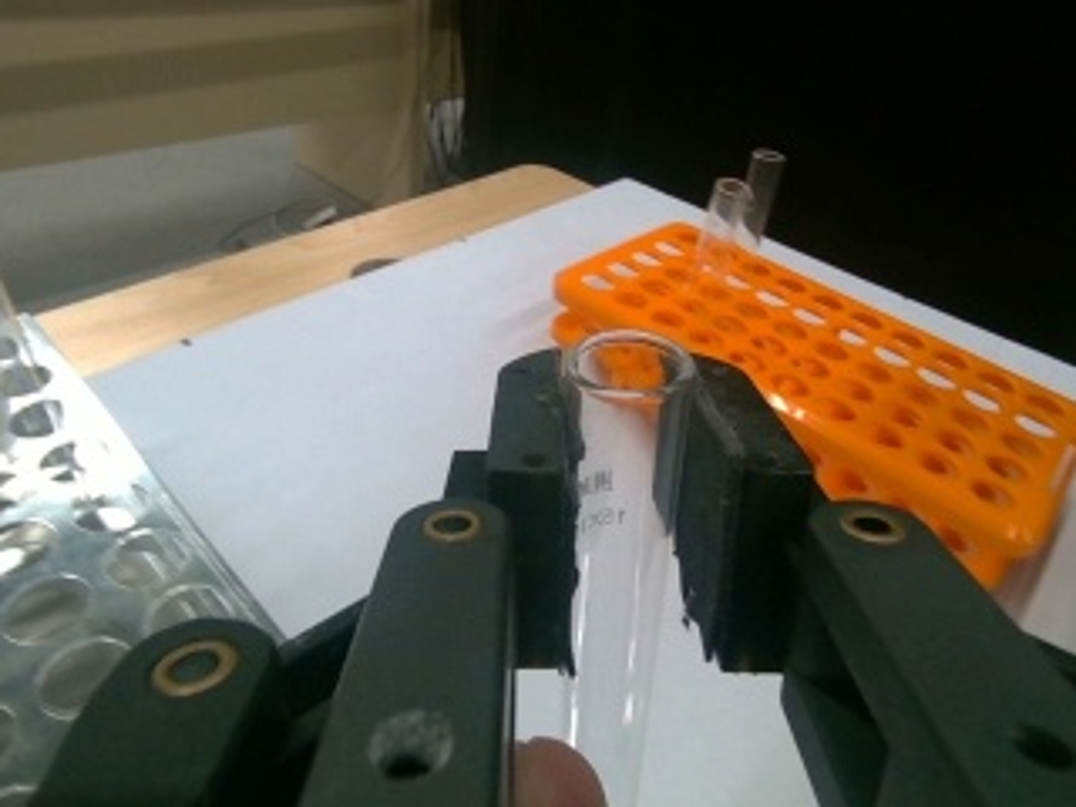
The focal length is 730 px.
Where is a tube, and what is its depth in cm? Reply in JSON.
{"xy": [627, 371], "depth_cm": 9.9}
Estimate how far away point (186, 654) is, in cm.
6.1
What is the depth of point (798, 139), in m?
1.127
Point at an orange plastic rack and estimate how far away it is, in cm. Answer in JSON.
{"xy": [936, 435], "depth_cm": 31.2}
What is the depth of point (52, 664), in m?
0.160
